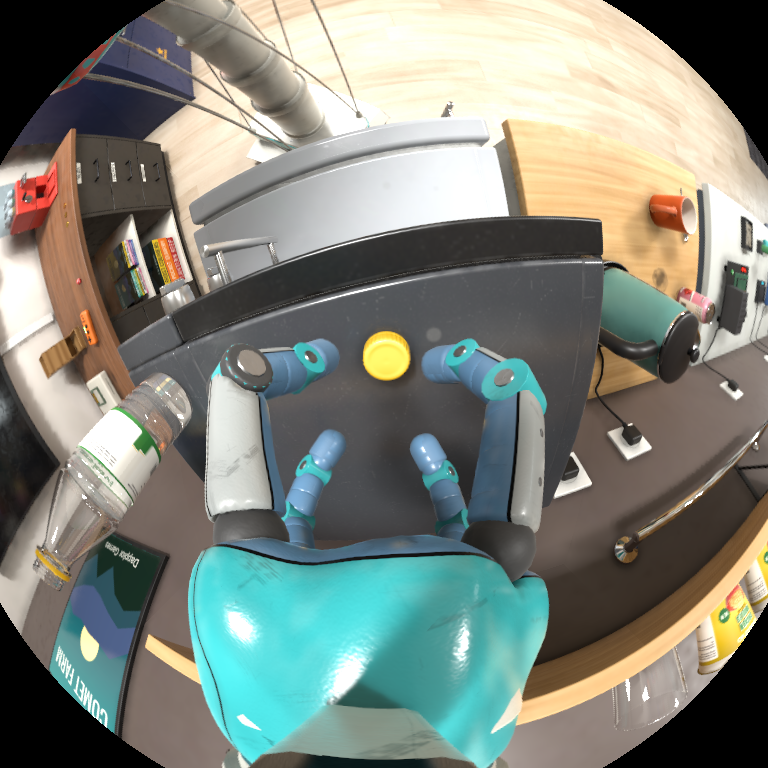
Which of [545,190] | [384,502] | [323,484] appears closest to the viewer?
[323,484]

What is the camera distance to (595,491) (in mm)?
338

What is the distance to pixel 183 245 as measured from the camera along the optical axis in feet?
3.42

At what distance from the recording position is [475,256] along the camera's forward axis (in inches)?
5.80

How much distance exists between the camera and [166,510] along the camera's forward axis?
50.0 cm

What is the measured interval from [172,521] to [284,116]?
1.19 meters

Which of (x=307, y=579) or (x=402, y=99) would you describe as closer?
(x=307, y=579)

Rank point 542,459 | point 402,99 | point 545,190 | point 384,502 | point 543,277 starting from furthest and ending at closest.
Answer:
point 402,99, point 545,190, point 384,502, point 543,277, point 542,459

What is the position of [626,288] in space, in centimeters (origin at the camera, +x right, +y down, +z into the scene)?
(38.9, -15.3, 28.2)

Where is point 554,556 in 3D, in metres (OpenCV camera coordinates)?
(0.254, 0.257, 0.281)

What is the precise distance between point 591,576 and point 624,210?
642 mm

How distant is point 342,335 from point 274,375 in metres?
0.11

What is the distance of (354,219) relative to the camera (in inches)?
14.09

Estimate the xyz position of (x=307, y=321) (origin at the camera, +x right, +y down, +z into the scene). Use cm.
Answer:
(-5.1, -4.2, 17.0)

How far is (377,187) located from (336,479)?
40.6 cm

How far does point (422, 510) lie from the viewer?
0.945 feet

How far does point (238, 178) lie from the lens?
30.8 cm

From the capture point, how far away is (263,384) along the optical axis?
0.06m

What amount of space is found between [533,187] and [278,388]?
1.572 feet

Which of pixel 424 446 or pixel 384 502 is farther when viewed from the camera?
pixel 384 502

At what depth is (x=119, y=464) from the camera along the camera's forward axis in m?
0.11

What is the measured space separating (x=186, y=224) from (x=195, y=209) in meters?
1.14

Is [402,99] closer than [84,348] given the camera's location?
No
